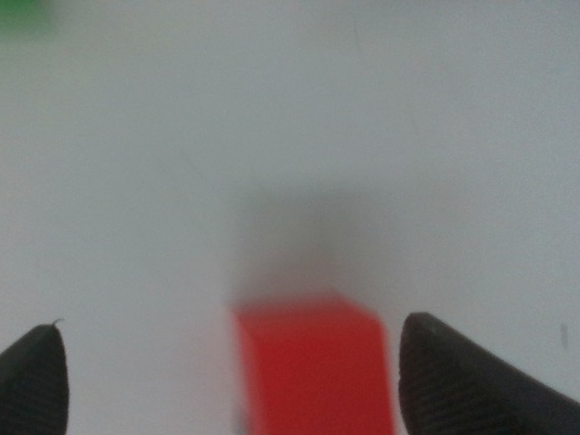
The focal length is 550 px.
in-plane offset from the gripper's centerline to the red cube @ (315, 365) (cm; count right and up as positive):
[3.0, -5.1]
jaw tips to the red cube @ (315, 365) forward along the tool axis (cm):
6.2
